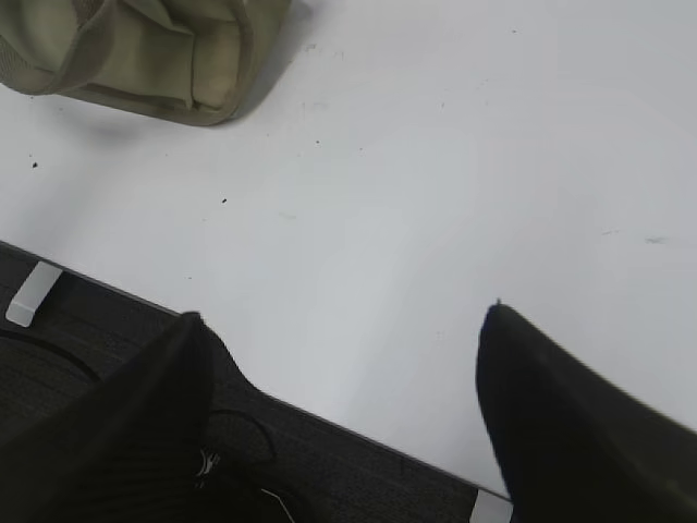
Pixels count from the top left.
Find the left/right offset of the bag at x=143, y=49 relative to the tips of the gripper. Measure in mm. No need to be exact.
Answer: left: 139 millimeters
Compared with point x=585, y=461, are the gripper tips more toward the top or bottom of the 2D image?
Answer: top
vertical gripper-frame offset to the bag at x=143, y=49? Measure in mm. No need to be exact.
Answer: up: 39 millimeters
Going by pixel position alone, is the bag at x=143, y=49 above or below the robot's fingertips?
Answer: above
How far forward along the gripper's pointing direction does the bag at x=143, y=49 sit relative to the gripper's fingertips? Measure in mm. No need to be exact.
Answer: approximately 314 millimeters
